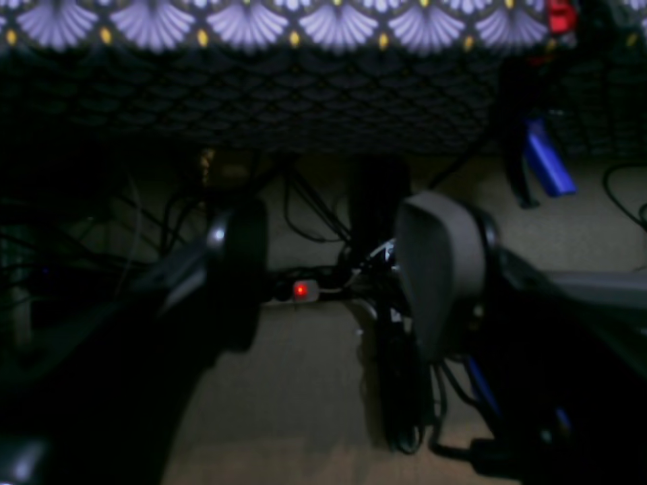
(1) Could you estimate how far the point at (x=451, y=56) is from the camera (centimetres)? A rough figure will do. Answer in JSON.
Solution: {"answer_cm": 16}
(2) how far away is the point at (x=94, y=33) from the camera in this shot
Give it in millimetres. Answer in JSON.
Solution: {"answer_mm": 157}
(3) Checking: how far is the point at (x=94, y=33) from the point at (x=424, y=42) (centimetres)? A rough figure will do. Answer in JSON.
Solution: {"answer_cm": 14}
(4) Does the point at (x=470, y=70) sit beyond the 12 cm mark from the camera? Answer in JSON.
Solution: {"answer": true}
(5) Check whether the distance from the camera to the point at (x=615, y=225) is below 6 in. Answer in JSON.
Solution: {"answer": false}
